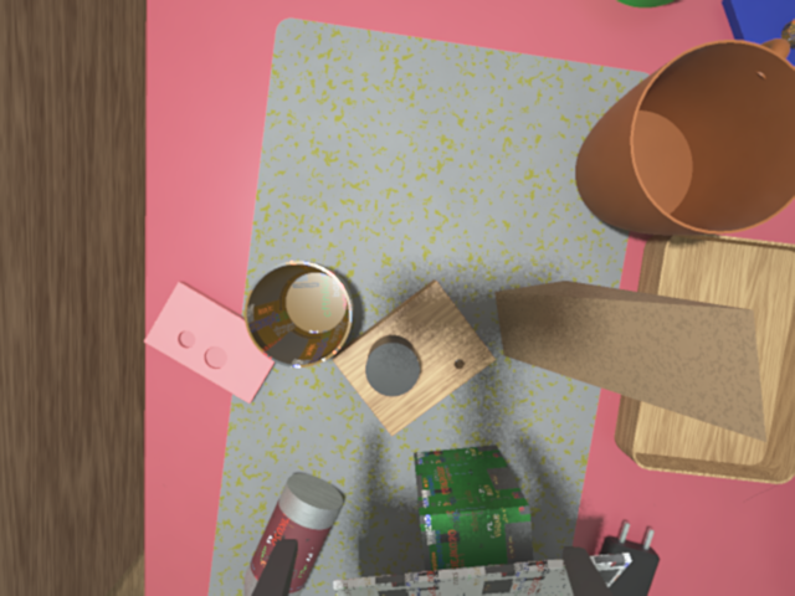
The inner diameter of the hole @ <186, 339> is 0.5 inches.
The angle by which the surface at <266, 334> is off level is 86 degrees.
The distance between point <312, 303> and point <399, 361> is 3.5 inches.
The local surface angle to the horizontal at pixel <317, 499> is 90 degrees.
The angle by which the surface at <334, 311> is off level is 0 degrees.
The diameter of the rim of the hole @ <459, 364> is 0.3 inches.
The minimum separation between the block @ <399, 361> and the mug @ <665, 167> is 4.4 inches.
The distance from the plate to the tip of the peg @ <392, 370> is 1.3 inches.
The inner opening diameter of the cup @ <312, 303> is 2.3 inches.
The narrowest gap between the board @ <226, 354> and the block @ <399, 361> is 1.4 inches.
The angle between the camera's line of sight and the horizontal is 85 degrees.
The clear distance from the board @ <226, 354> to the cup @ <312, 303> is 0.5 inches.
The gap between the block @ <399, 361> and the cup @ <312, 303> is 0.4 inches.
